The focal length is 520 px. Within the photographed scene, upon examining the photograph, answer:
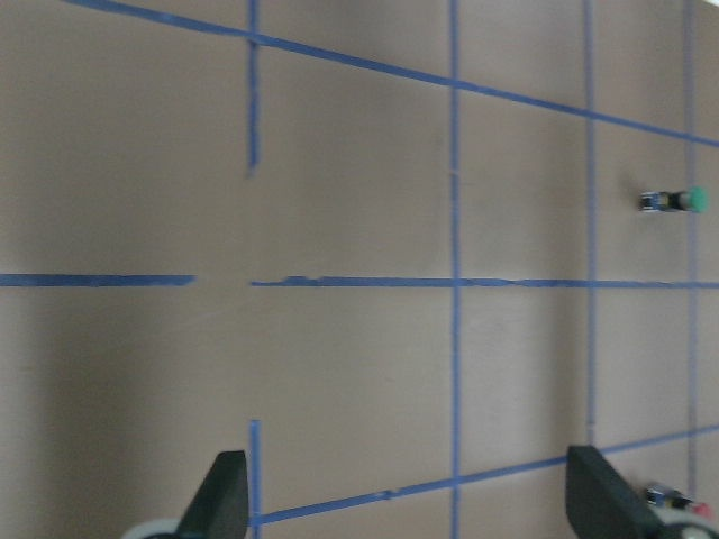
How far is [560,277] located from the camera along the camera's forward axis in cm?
72.2

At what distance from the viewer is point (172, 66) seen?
18.76 inches

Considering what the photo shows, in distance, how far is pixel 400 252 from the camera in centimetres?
59.8

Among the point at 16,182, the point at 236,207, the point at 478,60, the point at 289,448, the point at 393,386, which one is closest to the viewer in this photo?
the point at 16,182

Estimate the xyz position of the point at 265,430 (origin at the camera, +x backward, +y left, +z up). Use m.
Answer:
(-0.529, 0.098, -0.161)

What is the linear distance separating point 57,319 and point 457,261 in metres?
0.43

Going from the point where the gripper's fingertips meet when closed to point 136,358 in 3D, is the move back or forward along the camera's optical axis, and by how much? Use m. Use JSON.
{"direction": "forward", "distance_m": 0.309}

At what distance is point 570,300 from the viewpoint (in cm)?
73.4

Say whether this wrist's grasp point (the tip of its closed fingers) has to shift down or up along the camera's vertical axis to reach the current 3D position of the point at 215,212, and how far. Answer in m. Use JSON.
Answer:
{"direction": "up", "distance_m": 0.114}

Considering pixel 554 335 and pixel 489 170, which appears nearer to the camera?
pixel 489 170

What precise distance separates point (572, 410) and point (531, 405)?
0.264 ft

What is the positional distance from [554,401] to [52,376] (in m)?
0.61

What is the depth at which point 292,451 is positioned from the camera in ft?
1.78

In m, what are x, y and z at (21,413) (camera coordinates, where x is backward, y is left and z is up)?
(-0.430, 0.282, -0.118)

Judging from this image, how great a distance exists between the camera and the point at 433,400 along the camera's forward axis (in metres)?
0.62

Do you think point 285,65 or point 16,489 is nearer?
point 16,489

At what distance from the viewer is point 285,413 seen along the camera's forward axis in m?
0.54

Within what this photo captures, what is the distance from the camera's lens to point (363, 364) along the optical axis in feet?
1.90

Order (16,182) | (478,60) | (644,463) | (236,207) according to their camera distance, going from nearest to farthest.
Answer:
(16,182)
(236,207)
(478,60)
(644,463)

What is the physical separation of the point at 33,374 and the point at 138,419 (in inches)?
3.73

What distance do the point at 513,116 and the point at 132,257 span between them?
0.49 meters

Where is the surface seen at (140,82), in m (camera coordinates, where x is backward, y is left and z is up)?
(-0.465, 0.198, 0.169)

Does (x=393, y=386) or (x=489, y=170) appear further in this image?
(x=489, y=170)

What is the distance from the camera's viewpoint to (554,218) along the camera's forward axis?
0.71m

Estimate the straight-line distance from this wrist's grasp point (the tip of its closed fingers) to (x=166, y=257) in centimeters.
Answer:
37.9

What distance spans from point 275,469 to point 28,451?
0.22 m

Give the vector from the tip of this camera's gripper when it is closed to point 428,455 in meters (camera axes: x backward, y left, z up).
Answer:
(-0.463, -0.067, -0.162)
